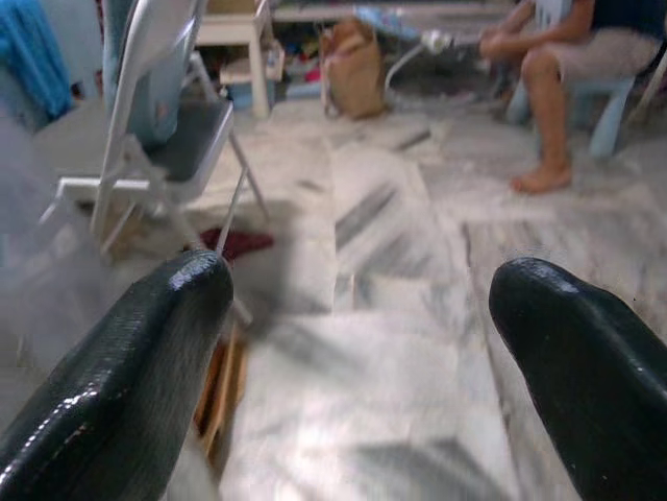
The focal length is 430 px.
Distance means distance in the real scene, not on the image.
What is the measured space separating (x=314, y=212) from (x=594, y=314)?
49.75 inches

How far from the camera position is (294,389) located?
899 mm

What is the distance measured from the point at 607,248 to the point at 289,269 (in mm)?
888

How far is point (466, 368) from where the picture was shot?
922 mm

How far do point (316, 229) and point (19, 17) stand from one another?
2.679 ft

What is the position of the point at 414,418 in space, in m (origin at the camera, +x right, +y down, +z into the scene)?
(0.156, 0.337, 0.849)

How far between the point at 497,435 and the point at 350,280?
1.618 feet

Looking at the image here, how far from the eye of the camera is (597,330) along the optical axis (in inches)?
2.77

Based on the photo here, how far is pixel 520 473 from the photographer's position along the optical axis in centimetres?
77.3

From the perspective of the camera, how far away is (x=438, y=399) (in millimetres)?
876

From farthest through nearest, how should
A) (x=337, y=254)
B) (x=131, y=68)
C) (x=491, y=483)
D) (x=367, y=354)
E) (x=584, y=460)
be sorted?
1. (x=337, y=254)
2. (x=367, y=354)
3. (x=491, y=483)
4. (x=131, y=68)
5. (x=584, y=460)

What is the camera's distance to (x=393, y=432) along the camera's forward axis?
0.83 meters

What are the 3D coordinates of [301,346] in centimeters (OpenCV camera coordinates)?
(-8.1, 21.9, 97.3)

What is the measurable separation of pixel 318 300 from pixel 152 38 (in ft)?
2.18

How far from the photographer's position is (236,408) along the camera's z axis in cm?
87.3

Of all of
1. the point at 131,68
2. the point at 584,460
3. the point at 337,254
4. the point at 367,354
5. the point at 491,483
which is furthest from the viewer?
the point at 337,254

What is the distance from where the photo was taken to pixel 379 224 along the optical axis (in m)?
1.27

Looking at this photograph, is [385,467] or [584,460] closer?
[584,460]

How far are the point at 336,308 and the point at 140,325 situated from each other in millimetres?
990

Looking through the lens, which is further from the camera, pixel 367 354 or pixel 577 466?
pixel 367 354

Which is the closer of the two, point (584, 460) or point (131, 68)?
point (584, 460)

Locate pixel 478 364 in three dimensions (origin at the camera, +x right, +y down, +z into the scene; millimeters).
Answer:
(312, 251, 927)

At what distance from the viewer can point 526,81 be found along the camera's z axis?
4.362 feet
